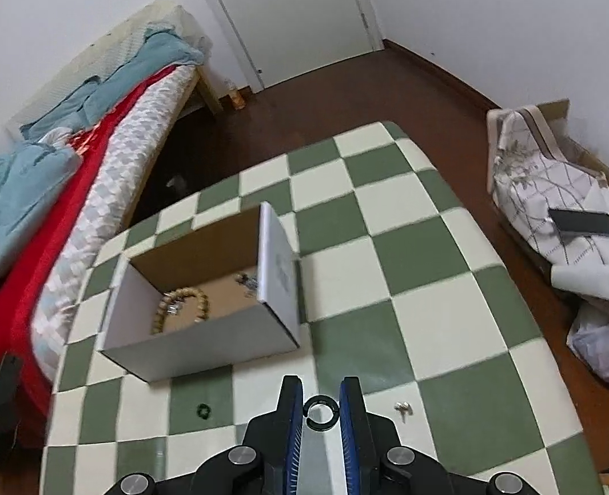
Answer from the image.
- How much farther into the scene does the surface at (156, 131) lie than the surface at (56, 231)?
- about 17.1 inches
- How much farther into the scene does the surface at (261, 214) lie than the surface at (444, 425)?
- about 5.0 inches
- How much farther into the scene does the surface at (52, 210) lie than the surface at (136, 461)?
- about 18.4 inches
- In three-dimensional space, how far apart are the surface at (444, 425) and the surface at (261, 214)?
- about 9.1 inches
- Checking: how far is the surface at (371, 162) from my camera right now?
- about 16.4 inches
